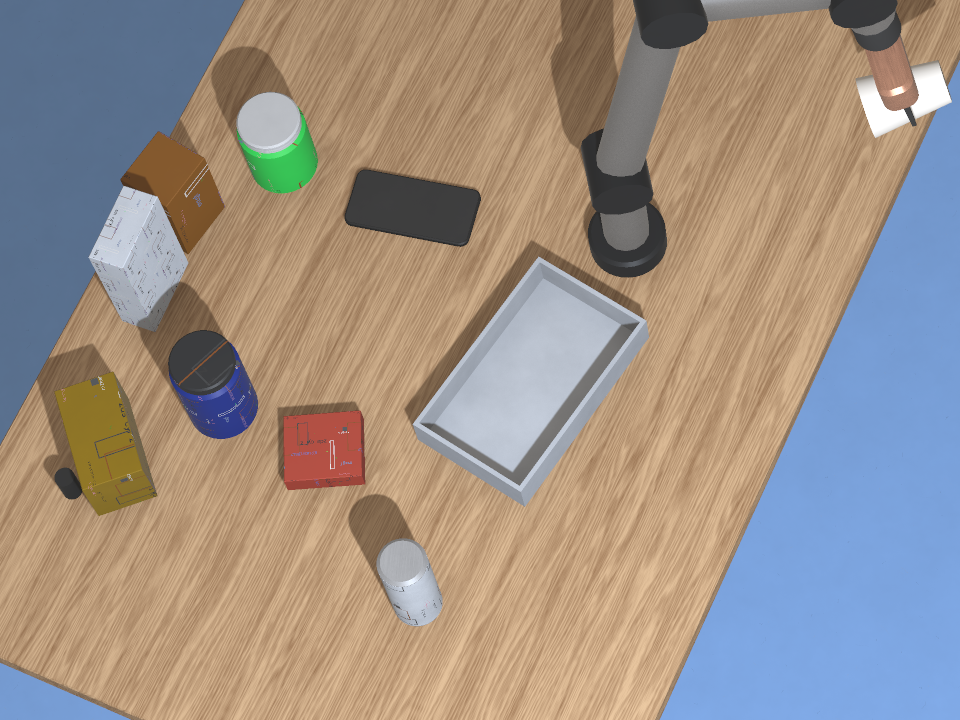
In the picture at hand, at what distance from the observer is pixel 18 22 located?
4.665 metres

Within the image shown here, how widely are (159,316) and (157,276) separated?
0.204 ft

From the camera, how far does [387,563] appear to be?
3171mm

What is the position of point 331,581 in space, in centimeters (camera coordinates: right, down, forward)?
(-15.9, 23.8, 331.4)

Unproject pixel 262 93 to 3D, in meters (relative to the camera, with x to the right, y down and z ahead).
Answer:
(-0.242, -0.297, 3.436)

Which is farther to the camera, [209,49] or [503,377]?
[209,49]

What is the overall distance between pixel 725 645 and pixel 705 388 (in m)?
0.871

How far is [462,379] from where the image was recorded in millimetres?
3373

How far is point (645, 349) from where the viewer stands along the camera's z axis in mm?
3381

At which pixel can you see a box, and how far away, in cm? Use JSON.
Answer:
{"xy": [139, 258], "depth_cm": 334.1}

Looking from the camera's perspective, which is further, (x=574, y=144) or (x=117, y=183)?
(x=117, y=183)

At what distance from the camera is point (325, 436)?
3353mm

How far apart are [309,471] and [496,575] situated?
23.4cm

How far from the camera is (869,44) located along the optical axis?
3.073 meters

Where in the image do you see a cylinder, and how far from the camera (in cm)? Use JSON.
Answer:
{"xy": [68, 483], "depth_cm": 335.1}

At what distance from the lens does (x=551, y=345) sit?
3392 millimetres

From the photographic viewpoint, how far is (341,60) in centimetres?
357.0

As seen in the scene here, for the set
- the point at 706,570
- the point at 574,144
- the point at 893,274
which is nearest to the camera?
the point at 706,570

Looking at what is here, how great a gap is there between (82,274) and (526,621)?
1421 mm
